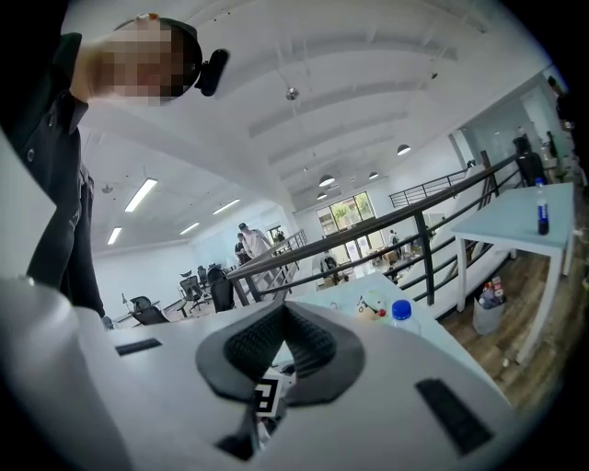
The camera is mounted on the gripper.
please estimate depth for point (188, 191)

3.89 meters

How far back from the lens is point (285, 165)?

4.95 meters

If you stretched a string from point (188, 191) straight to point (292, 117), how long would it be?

3.84 meters

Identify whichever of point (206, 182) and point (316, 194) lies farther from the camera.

point (316, 194)

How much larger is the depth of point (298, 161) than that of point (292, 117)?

2.23 meters

